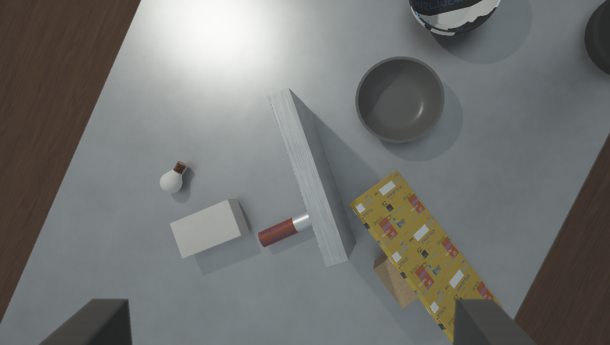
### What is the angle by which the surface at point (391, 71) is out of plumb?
About 39°

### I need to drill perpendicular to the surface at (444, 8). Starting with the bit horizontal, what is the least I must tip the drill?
About 90°

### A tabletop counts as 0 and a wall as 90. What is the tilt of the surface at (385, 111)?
About 0°

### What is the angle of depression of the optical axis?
About 79°

